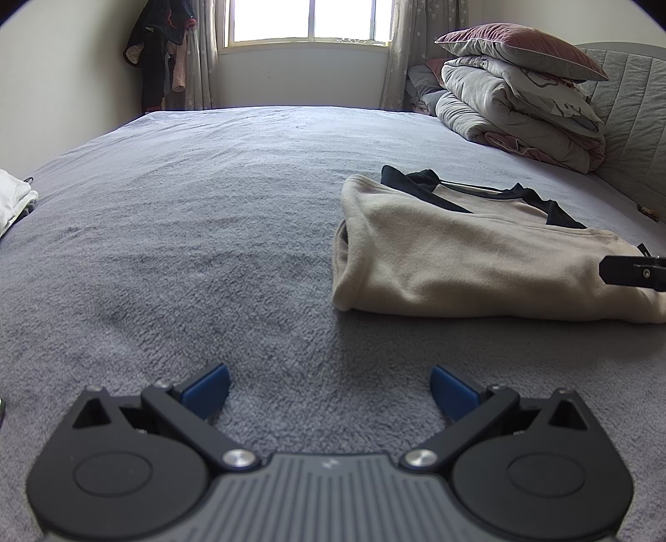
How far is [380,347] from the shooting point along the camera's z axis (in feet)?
0.528

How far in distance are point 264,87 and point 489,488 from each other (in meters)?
2.685

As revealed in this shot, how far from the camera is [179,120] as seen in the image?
1.035 metres

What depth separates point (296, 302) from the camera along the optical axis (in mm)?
188

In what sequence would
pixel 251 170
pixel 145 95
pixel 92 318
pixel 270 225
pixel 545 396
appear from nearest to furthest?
pixel 545 396
pixel 92 318
pixel 270 225
pixel 251 170
pixel 145 95

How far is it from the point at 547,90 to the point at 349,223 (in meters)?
0.919

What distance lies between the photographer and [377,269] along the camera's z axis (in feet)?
0.591

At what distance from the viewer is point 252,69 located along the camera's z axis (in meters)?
1.962

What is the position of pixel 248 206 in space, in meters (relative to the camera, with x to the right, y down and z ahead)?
(-0.081, -0.086, 0.292)

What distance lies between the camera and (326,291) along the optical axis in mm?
196

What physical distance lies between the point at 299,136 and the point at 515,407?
2.185 feet

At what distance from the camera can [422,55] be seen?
1.783 m

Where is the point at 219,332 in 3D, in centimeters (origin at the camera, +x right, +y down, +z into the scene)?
(-6.2, 2.2, 16.6)

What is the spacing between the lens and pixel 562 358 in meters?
0.153

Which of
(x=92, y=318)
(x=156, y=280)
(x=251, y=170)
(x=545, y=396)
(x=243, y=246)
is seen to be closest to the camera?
(x=545, y=396)

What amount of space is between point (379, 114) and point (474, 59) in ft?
1.598

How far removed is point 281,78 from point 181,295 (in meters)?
2.524

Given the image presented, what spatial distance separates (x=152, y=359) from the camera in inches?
5.74

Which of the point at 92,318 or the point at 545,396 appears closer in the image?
the point at 545,396

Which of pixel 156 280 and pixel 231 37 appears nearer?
pixel 156 280

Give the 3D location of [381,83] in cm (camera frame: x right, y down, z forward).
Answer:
(40.3, -166.2, 204.2)

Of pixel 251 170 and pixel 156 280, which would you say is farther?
pixel 251 170

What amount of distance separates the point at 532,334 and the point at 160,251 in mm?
281
